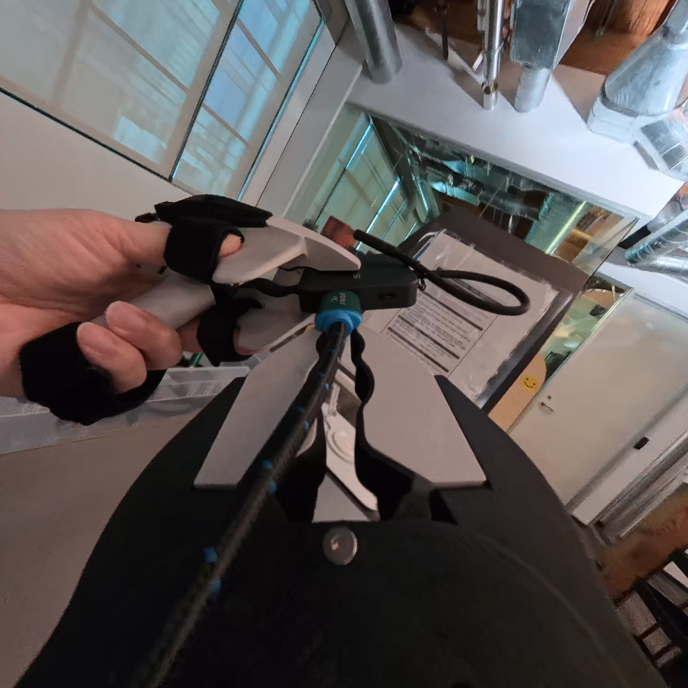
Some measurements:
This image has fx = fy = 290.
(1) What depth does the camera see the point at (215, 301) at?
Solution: About 173 mm
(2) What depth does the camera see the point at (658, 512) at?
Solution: About 2064 mm
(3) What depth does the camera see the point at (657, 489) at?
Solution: About 3287 mm
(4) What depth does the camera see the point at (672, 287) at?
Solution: About 2925 mm
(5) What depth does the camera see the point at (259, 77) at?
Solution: About 2675 mm
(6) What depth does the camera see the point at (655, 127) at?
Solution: About 1873 mm
